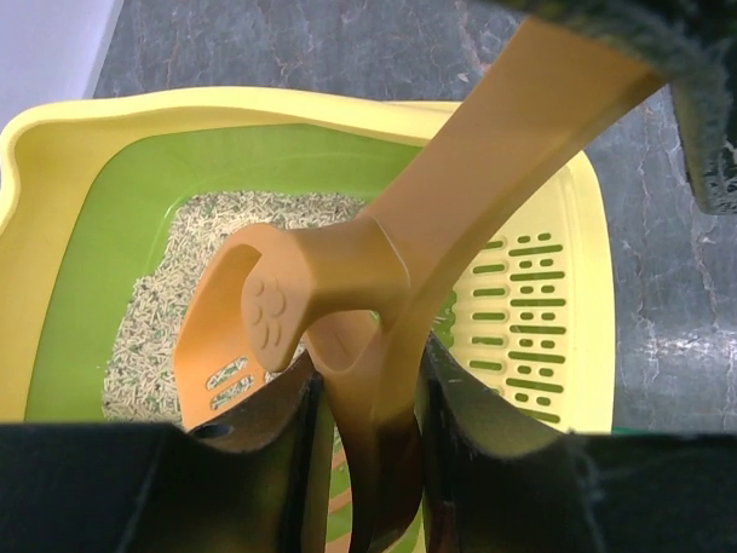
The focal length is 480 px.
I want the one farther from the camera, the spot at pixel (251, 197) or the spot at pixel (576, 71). The spot at pixel (251, 197).
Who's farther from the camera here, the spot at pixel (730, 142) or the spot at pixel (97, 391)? The spot at pixel (97, 391).
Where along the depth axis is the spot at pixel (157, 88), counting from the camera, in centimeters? 46.6 cm.
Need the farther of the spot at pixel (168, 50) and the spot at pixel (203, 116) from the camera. The spot at pixel (168, 50).
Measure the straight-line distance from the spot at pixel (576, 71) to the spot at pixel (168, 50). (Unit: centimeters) 51.0 cm.
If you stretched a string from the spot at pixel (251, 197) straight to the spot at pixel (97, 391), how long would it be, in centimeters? 18.9 cm.
